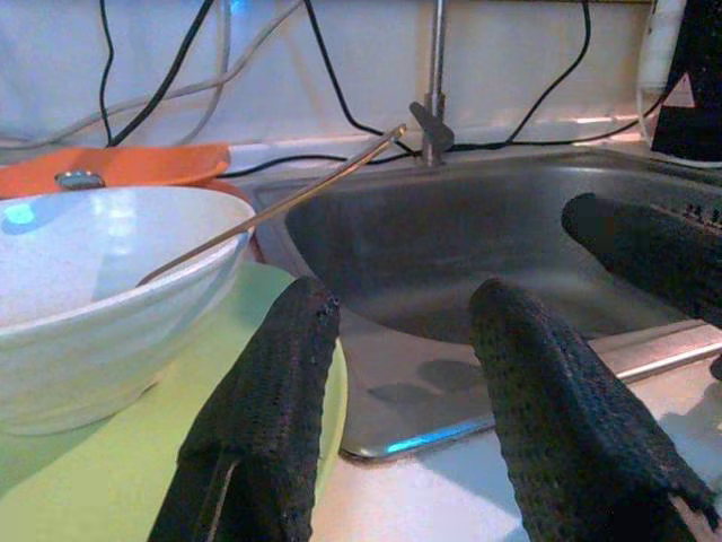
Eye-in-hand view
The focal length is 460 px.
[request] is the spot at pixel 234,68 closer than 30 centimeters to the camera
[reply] No.
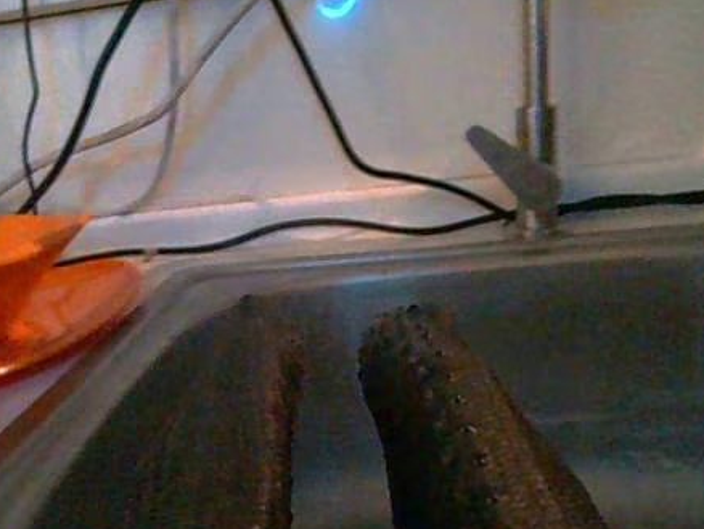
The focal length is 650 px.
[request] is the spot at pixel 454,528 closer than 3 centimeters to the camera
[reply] No.
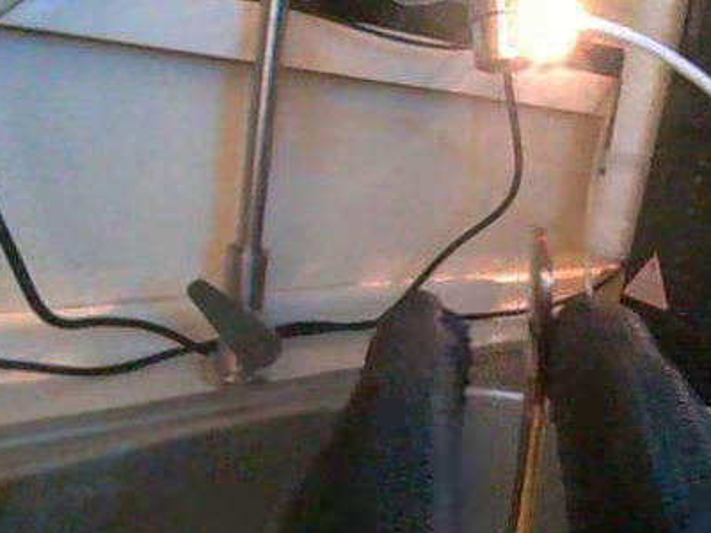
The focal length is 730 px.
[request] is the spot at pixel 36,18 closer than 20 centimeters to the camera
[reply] No.
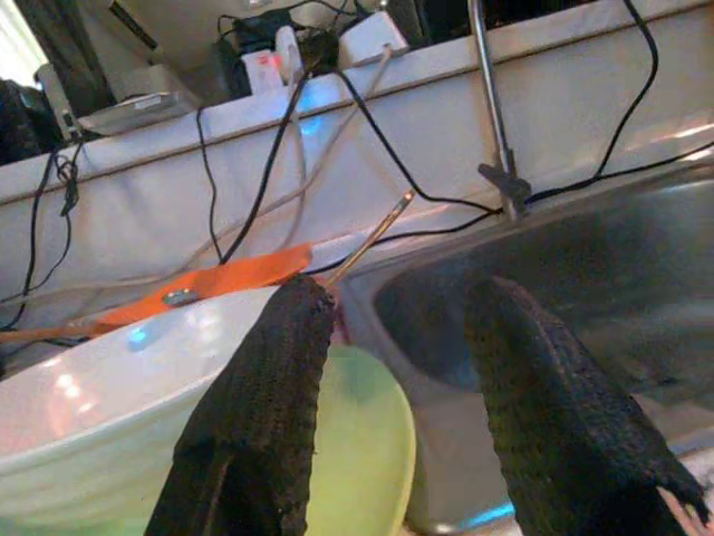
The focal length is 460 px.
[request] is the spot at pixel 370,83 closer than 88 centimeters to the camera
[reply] Yes.
